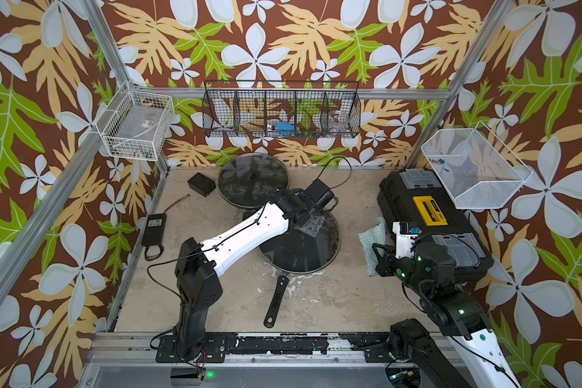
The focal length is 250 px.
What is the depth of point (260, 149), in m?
1.19
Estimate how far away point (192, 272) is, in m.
0.51
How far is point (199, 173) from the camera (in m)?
1.15
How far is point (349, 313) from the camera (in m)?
0.83
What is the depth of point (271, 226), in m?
0.52
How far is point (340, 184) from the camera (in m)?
0.70
